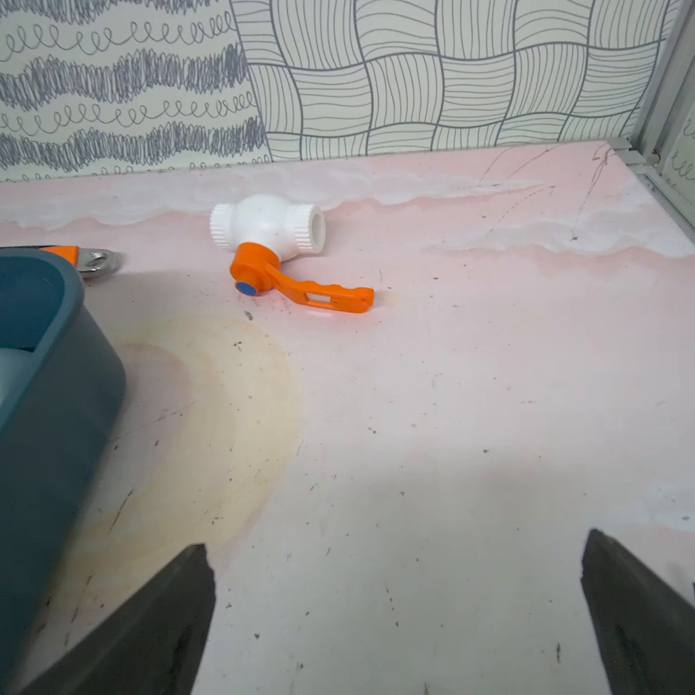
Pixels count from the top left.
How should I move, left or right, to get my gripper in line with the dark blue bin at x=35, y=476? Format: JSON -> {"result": "left"}
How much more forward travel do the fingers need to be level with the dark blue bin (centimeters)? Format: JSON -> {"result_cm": 4.3}
